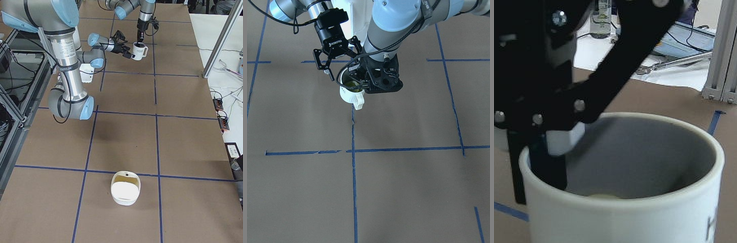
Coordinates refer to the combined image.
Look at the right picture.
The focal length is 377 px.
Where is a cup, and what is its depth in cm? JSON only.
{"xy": [622, 231], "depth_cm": 14.8}
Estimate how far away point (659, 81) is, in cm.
97.0
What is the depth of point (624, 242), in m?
0.150
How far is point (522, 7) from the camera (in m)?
0.148
